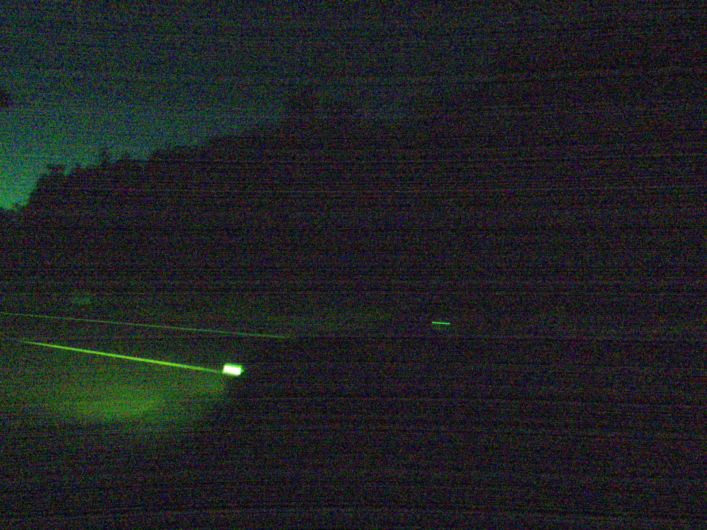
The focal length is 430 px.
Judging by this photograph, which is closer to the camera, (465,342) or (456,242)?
(465,342)

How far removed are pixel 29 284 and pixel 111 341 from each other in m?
29.4

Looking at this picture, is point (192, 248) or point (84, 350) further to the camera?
point (192, 248)

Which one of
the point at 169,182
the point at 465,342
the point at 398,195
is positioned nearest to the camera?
the point at 465,342

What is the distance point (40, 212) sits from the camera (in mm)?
41804

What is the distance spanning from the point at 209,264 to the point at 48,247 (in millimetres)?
21545

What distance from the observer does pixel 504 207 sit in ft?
65.8

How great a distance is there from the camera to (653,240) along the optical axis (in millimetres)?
15272

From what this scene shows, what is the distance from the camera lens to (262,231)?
2584 centimetres

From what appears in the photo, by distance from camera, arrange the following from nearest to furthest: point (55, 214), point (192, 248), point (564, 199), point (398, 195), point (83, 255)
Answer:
1. point (564, 199)
2. point (398, 195)
3. point (192, 248)
4. point (83, 255)
5. point (55, 214)

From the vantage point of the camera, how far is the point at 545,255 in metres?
16.1

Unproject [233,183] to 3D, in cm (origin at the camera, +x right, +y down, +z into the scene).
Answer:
(-1040, -683, 3724)

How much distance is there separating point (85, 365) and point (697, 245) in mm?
17030

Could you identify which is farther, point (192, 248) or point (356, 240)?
point (192, 248)

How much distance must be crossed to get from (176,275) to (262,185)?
45.4ft

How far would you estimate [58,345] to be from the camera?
979 cm

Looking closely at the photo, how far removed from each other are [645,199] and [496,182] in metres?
14.7

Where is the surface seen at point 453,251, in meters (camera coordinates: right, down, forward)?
(4.08, -0.53, 18.09)

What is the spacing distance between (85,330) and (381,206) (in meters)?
11.9

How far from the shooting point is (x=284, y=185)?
3345 cm

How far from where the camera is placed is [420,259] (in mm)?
18058

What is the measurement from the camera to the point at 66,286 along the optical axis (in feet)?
89.8

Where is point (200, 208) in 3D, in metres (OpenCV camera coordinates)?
(-10.52, -3.77, 29.39)
